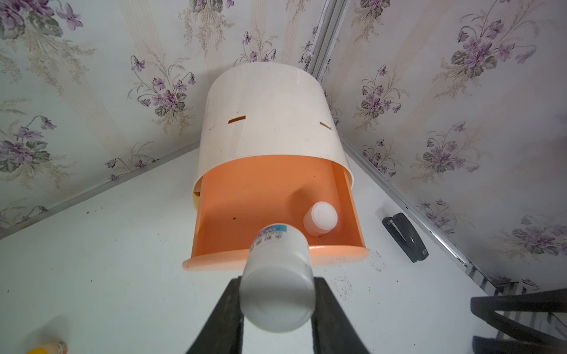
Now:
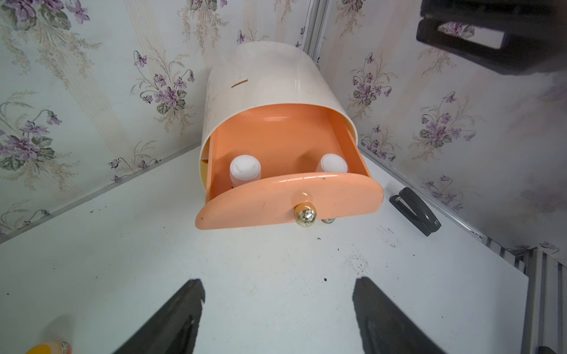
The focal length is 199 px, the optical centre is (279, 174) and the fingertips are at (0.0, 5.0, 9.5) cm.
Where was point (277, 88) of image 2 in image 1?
[274, 133]
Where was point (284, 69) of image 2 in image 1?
[284, 109]
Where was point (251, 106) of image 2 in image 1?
[245, 155]
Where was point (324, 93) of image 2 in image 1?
[323, 138]
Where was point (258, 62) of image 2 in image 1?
[259, 95]
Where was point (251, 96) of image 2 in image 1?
[247, 142]
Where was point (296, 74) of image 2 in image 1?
[296, 116]
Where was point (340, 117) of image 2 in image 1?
[338, 166]
